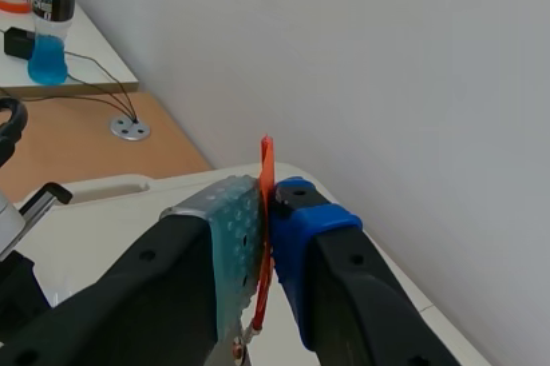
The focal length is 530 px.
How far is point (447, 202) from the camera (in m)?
0.655
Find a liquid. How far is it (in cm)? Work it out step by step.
Pixel: (47, 66)
Endpoints: (30, 60), (64, 60)
Size in the image = 64 - 30 = 34 px
Real size ≈ 6.0 cm
Depth = focal length × real size / size in the image = 530 × 6.0 / 34 = 93.5 cm
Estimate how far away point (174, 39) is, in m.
1.024
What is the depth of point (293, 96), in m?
0.817
